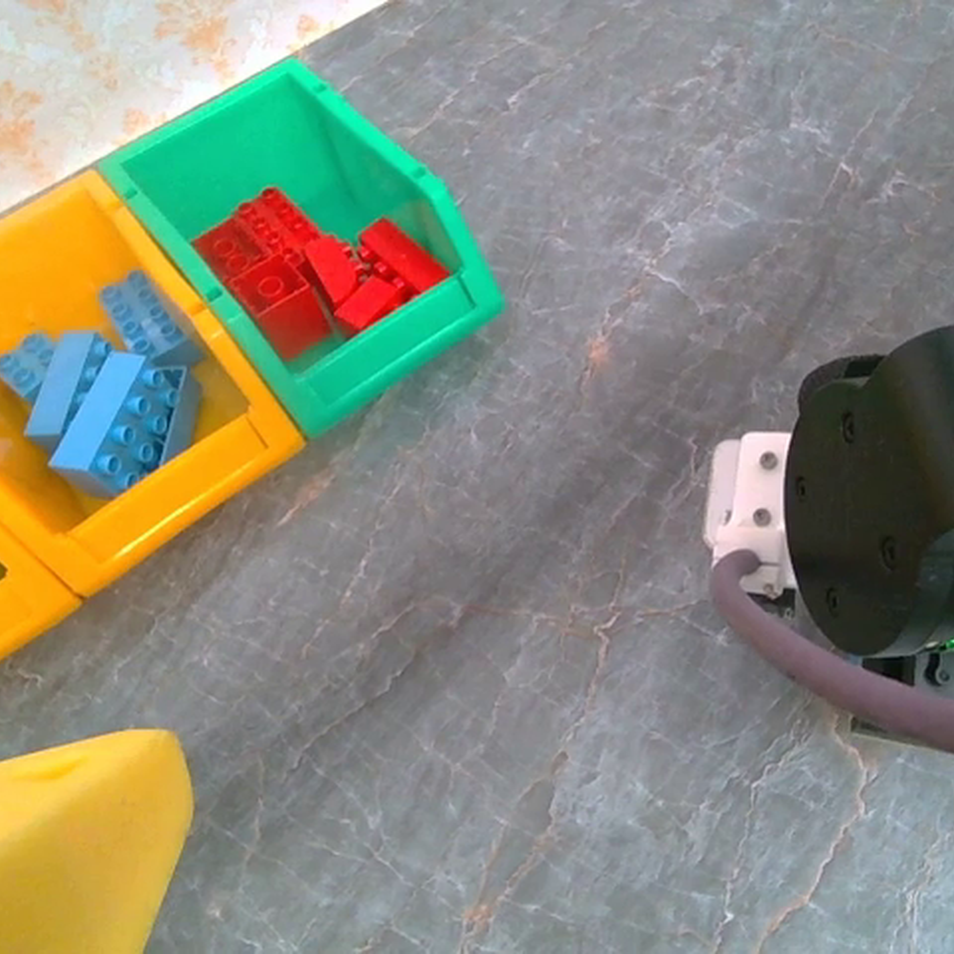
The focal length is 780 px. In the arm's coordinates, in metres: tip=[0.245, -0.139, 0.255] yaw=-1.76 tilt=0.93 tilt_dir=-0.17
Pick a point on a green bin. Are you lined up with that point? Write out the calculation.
Green bin: at (398, 348)
Where the gripper would land if lowered vertically: (600, 849)
Error right in the image ≈ -0.093 m
Error up in the image ≈ 0.220 m
Image right, in the arm's axes = (cos(yaw), sin(yaw)) = (cos(-1.76), sin(-1.76)) = (-0.188, -0.982)
Image up, in the arm's axes = (-sin(yaw), cos(yaw)) = (0.982, -0.188)
Move = error right · image right + error up · image up = -0.093 · (-0.188, -0.982) + 0.220 · (0.982, -0.188) = (0.234, 0.050) m
Goal = tip + move = (0.245, -0.139) + (0.234, 0.050) = (0.479, -0.089) m
Distance to move = √(0.234² + 0.050²) = 0.239 m
Lined up (within 0.02 m)? 0.239 ≥ 0.02, so no
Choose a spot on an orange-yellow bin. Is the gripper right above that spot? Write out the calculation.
Orange-yellow bin: at (159, 507)
Where the gripper would land if lowered vertically: (600, 849)
Error right in the image ≈ -0.196 m
Error up in the image ≈ 0.139 m
Image right, in the arm's axes = (cos(yaw), sin(yaw)) = (cos(-1.76), sin(-1.76)) = (-0.188, -0.982)
Image up, in the arm's axes = (-sin(yaw), cos(yaw)) = (0.982, -0.188)
Move = error right · image right + error up · image up = -0.196 · (-0.188, -0.982) + 0.139 · (0.982, -0.188) = (0.173, 0.166) m
Goal = tip + move = (0.245, -0.139) + (0.173, 0.166) = (0.418, 0.027) m
Distance to move = √(0.173² + 0.166²) = 0.240 m
Lined up (within 0.02 m)? 0.240 ≥ 0.02, so no
